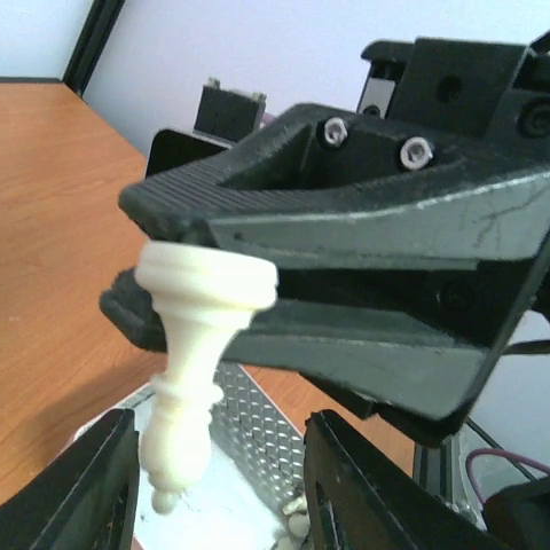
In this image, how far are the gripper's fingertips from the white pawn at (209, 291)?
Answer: 4.9 cm away.
